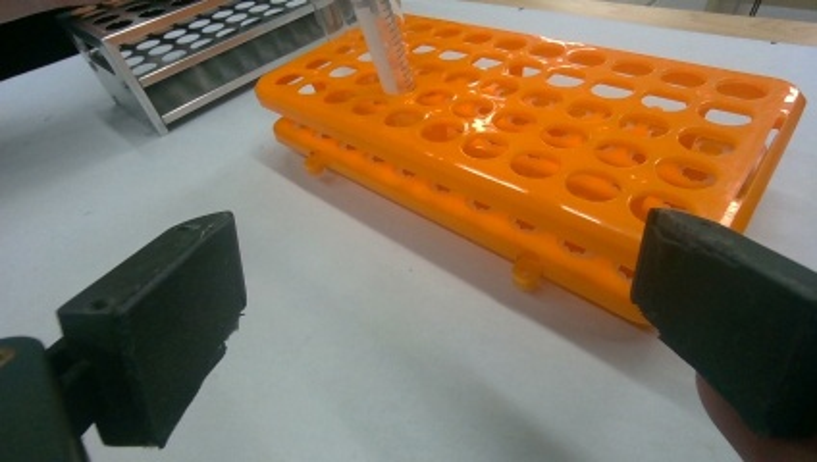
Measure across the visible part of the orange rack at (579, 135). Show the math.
Actual size ≈ 23.5 cm
Opposite edges: (274, 124), (753, 211)
Size in the image = sqrt((753 - 274)^2 + (211 - 124)^2) = 487 px
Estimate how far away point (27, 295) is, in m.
0.21
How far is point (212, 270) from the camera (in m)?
0.08
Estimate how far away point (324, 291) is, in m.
0.19
